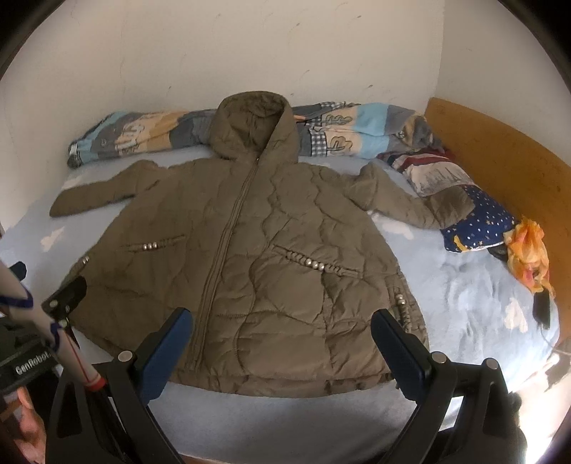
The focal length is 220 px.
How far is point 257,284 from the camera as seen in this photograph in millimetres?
263

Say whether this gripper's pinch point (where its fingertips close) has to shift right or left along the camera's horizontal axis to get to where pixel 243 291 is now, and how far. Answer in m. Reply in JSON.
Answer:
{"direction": "left", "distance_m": 0.047}

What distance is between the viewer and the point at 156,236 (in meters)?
0.308

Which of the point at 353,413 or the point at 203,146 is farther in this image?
the point at 203,146

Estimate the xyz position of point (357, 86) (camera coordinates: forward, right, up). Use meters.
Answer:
(0.924, 0.414, 0.881)

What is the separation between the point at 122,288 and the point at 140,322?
2.58 inches

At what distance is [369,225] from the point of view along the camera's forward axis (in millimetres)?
377

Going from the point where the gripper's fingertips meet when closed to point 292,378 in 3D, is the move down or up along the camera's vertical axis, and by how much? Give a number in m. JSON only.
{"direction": "down", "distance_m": 0.091}

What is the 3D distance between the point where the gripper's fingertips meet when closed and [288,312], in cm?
11.3

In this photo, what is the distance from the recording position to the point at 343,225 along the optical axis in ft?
1.212

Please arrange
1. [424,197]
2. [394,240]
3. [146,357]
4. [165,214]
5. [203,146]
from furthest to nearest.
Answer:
[203,146]
[424,197]
[394,240]
[165,214]
[146,357]

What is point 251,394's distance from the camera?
18.4 cm

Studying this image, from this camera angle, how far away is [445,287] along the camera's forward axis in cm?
31.5

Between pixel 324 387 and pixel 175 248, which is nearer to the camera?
pixel 324 387

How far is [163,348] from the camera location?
7.4 cm

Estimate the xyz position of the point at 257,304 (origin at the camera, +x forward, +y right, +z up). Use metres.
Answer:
(0.242, -0.028, -0.066)

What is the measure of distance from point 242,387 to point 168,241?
232 millimetres

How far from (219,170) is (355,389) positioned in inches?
21.40

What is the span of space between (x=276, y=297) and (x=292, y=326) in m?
0.040

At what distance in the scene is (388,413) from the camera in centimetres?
17.6

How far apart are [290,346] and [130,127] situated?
1.053m

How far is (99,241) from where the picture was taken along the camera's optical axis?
287mm

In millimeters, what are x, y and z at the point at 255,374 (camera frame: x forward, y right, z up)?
(182, -25, -122)

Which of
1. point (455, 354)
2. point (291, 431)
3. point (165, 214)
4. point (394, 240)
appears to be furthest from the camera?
point (394, 240)

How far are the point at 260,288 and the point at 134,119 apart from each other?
1.078m

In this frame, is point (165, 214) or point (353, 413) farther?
point (165, 214)

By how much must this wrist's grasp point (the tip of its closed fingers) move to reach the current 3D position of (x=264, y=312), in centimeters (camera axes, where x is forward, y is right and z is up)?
(10.7, -2.0, -3.7)
